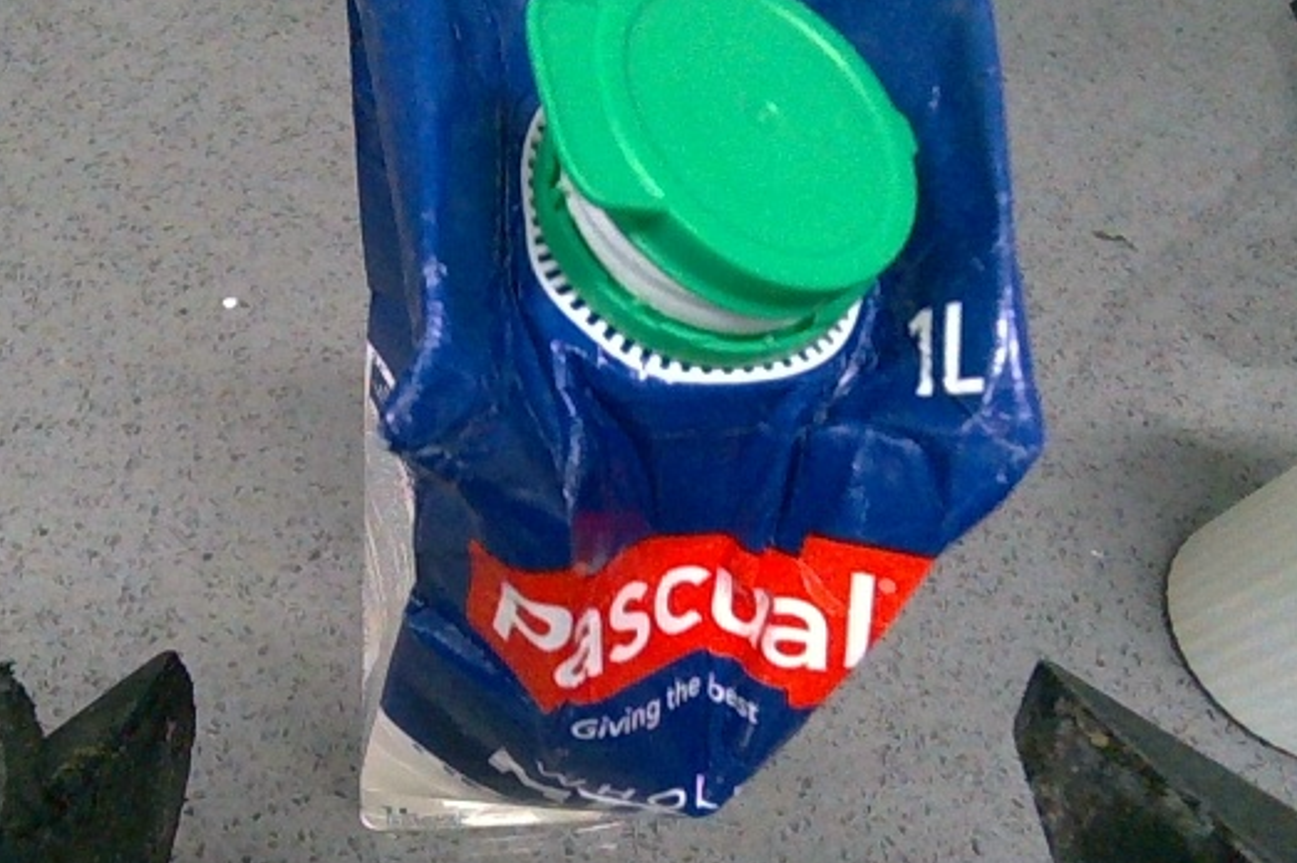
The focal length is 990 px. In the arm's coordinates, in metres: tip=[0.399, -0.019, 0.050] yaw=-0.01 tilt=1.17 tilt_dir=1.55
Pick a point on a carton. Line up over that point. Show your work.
Carton: pixel (708, 452)
Spot straight below the gripper: (607, 693)
Offset right in the picture ≈ 0.006 m
Offset up in the picture ≈ 0.010 m
Picture right, in the arm's axes = (cos(yaw), sin(yaw)) = (cos(-0.01), sin(-0.01)) = (1.000, -0.010)
Picture up, in the arm's axes = (-sin(yaw), cos(yaw)) = (0.010, 1.000)
Move = offset right × picture right + offset up × picture up = 0.006 × (1.000, -0.010) + 0.010 × (0.010, 1.000) = (0.006, 0.010) m
Goal = tip + move = (0.399, -0.019) + (0.006, 0.010) = (0.405, -0.009) m
Distance to move = √(0.006² + 0.010²) = 0.012 m
Lined up already (within 0.02 m)? 0.012 < 0.02, so yes
